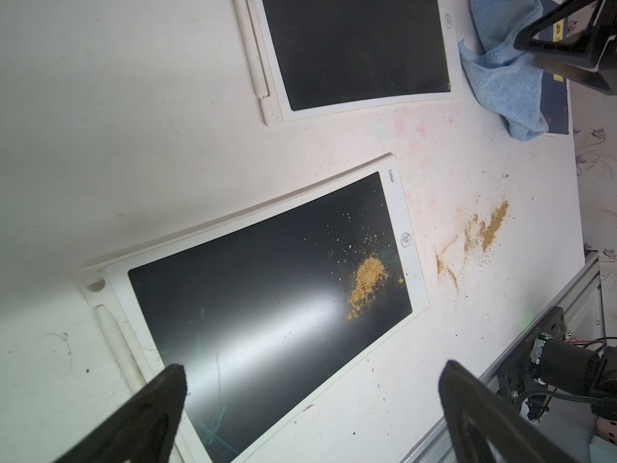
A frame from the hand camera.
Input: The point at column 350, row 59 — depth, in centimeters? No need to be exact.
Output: Approximately 22 cm.
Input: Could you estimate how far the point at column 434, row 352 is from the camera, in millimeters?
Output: Around 291 mm.
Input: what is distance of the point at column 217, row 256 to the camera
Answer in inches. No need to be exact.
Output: Roughly 7 in from the viewpoint.
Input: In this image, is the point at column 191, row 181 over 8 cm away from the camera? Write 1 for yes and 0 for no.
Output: 1
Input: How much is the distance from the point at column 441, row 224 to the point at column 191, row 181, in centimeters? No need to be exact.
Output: roughly 26 cm
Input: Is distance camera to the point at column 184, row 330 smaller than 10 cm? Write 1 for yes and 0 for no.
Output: 0
